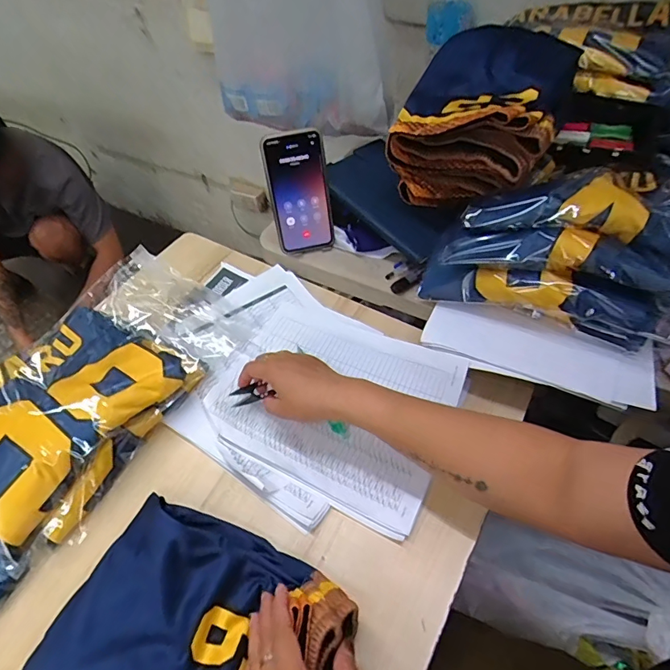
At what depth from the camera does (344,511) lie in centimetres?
47.5

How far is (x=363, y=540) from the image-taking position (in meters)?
0.46

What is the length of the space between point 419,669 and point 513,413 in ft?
0.95

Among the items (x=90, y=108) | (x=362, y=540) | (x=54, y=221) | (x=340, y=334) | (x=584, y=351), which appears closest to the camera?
(x=362, y=540)

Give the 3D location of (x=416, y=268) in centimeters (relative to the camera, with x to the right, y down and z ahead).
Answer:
(11.2, -9.1, 61.3)

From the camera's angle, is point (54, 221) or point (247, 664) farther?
point (54, 221)

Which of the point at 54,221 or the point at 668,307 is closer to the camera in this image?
the point at 668,307

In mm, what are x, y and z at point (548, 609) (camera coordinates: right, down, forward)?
(325, 417, 677)

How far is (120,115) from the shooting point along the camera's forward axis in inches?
66.16

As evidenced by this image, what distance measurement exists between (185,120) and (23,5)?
2.479 feet

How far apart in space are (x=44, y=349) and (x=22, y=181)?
1.08 m

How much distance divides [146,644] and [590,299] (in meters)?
0.54

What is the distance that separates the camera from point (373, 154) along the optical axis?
2.317 feet

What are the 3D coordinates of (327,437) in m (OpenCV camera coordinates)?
(-0.009, 0.120, 0.522)

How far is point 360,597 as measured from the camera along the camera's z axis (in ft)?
1.42

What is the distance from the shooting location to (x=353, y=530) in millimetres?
465

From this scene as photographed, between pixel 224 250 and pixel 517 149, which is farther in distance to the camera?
pixel 224 250

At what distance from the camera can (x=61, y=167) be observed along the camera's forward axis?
4.457 ft

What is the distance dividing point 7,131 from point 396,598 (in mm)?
1500

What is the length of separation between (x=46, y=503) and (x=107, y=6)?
1.53 metres

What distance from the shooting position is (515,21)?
0.79 meters

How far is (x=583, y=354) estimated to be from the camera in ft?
1.69

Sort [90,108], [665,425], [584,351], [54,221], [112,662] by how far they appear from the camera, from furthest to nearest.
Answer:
[90,108] > [54,221] > [665,425] > [584,351] > [112,662]
